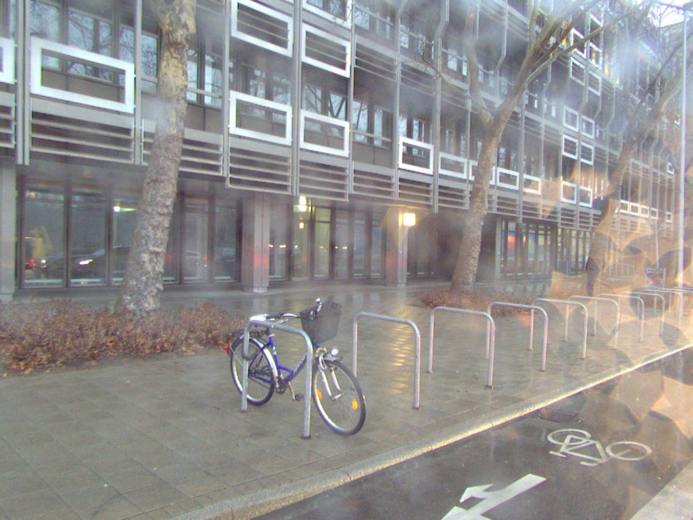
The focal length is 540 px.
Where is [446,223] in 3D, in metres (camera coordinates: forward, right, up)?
(29.49, 5.25, 1.90)

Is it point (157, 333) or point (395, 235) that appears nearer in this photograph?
point (157, 333)

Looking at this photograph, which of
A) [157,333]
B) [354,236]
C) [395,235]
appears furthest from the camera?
[354,236]

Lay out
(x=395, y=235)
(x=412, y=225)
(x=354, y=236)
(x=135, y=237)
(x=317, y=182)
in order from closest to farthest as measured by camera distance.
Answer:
(x=135, y=237), (x=317, y=182), (x=395, y=235), (x=354, y=236), (x=412, y=225)

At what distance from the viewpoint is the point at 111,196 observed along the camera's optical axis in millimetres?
15817

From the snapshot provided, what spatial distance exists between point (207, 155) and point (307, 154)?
307 cm

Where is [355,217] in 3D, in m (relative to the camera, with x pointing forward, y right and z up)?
(28.62, 0.43, 2.14)

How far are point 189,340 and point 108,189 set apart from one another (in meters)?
10.2

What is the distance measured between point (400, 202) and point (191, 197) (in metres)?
8.21

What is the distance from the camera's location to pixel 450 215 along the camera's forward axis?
95.2ft

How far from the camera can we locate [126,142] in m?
13.0

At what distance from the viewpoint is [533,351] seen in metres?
9.01

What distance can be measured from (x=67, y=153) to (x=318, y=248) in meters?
14.0

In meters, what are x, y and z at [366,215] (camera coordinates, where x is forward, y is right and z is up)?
(27.09, 0.94, 2.12)

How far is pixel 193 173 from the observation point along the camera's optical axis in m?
14.5

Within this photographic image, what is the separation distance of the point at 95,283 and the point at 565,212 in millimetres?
25306

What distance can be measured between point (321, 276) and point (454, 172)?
22.3 ft

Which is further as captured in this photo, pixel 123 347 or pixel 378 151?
pixel 378 151

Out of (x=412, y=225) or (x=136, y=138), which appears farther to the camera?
(x=412, y=225)

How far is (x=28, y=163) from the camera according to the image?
1229cm

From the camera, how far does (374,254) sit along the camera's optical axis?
28295mm

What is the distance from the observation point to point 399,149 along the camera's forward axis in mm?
19651

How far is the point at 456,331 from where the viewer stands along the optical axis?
35.3 feet
